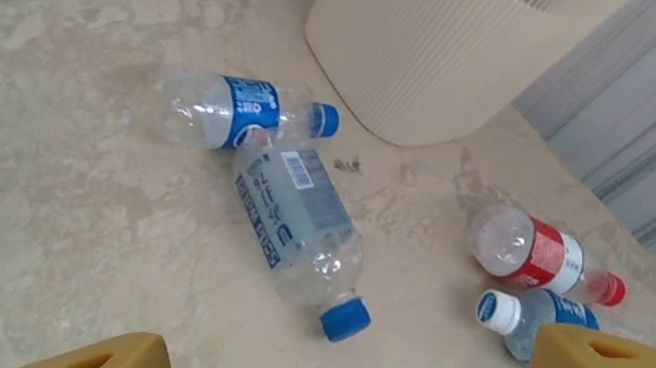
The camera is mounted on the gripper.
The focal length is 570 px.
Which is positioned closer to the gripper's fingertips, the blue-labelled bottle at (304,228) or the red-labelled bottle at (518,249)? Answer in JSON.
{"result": "blue-labelled bottle"}

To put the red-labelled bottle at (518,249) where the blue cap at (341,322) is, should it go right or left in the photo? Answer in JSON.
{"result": "left"}

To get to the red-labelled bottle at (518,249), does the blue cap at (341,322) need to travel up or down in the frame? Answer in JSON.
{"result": "up"}

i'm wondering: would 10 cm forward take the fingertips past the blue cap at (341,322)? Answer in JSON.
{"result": false}

